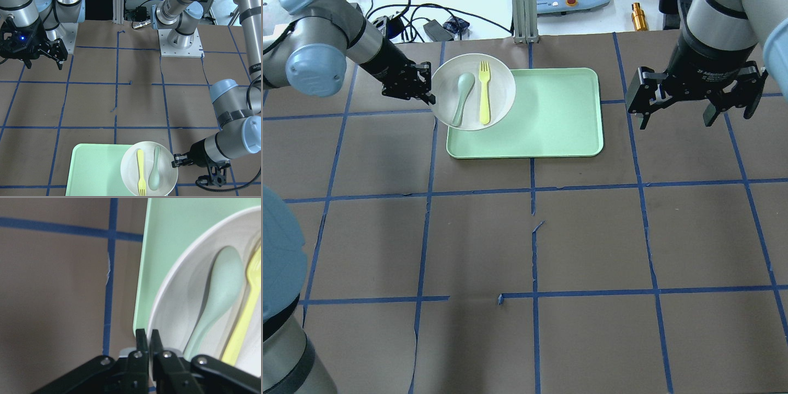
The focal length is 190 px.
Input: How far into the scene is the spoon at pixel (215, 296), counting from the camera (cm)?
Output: 17.2
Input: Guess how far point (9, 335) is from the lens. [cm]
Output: 21.7
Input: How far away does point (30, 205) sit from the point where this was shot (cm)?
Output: 19.7
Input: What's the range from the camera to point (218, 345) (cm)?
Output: 20.6
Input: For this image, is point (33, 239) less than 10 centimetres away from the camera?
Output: No.
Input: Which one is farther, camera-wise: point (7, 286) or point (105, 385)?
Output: point (7, 286)
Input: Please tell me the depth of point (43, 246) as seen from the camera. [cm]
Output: 21.0
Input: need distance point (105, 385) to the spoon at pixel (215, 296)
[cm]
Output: 12.2
